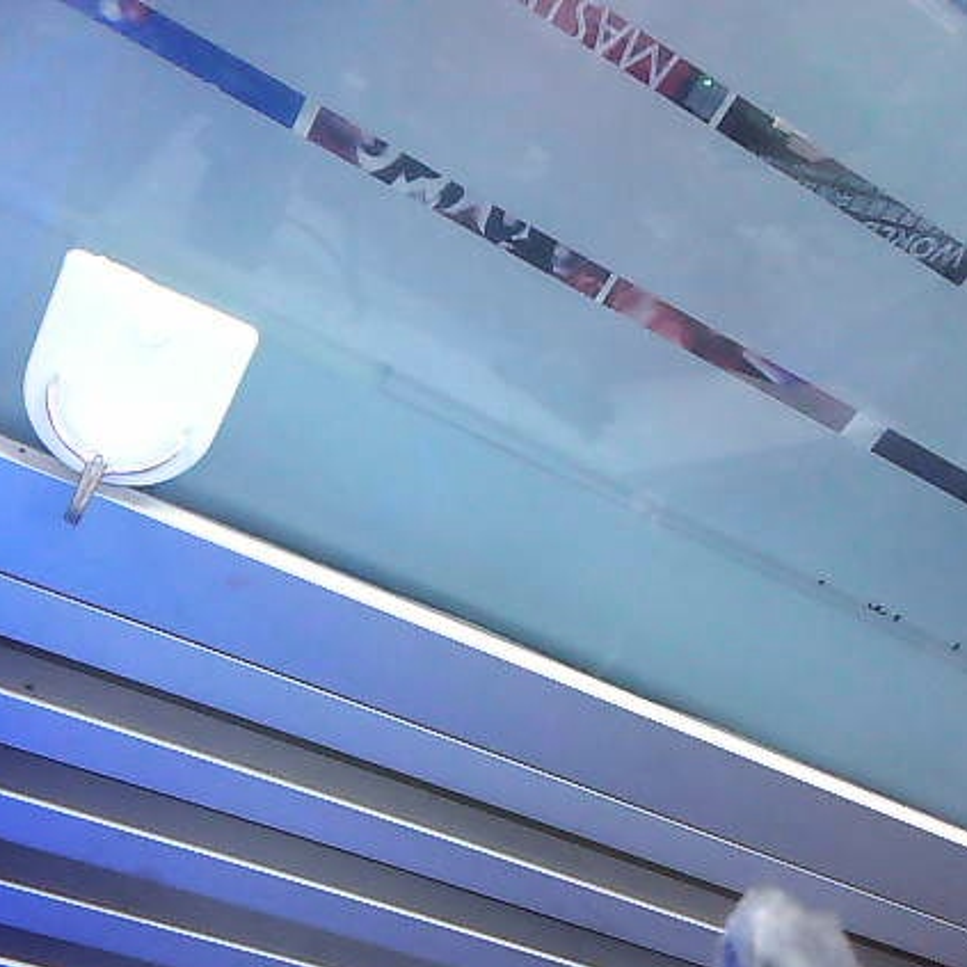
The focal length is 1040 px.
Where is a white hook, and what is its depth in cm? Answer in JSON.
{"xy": [133, 380], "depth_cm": 31.6}
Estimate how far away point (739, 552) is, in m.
0.381
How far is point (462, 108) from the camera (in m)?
0.295
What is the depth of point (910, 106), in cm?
30.7
